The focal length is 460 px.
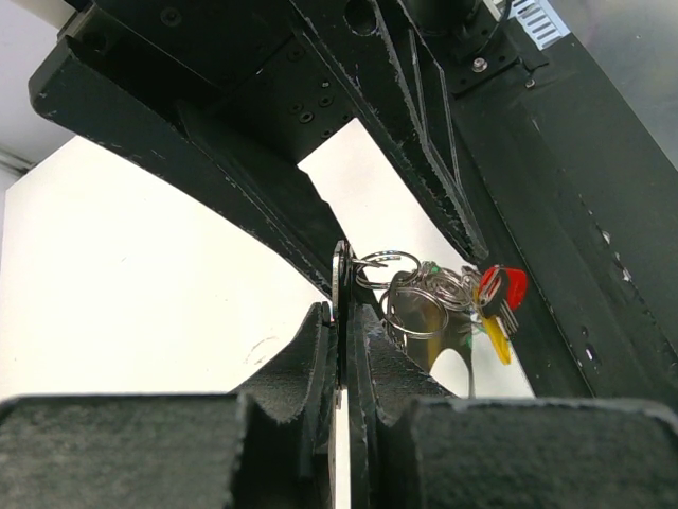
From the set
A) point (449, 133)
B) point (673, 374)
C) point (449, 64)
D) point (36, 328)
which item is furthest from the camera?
point (36, 328)

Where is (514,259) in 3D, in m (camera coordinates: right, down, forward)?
(0.146, 0.004, 0.378)

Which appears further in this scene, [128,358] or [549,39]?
[128,358]

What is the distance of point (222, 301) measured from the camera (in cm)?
50.8

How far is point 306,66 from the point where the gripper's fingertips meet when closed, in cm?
8.3

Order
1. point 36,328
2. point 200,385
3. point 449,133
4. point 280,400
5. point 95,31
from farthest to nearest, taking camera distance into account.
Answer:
point 36,328, point 200,385, point 449,133, point 95,31, point 280,400

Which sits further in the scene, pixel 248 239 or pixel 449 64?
pixel 248 239

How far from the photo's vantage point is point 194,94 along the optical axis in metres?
0.14

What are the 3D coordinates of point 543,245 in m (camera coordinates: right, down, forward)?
(0.167, -0.007, 0.368)

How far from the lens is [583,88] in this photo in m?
0.39

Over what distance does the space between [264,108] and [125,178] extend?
22.93 inches

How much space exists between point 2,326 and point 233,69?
0.74 m

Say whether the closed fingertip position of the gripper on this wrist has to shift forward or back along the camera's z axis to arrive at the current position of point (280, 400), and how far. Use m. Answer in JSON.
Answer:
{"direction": "back", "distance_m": 0.076}

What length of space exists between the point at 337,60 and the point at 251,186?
0.04m

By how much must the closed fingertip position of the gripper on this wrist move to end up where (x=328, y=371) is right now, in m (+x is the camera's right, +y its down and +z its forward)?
(-0.005, 0.003, -0.060)

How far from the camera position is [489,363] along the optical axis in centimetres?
36.0

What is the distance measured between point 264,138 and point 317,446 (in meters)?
0.13

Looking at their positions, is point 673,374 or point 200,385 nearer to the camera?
point 673,374

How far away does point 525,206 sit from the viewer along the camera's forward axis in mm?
384

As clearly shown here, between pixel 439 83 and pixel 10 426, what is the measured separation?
169mm

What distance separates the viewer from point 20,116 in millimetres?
728

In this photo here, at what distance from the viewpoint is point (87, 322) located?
23.80 inches

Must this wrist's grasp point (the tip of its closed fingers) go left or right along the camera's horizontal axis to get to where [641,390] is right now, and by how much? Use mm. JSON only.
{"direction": "right", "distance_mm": 206}

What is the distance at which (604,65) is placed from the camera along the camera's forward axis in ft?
1.28

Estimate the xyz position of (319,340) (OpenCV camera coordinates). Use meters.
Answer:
(-0.004, 0.020, 0.105)

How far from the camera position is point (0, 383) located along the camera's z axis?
0.65 m

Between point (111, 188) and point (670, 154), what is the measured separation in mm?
670
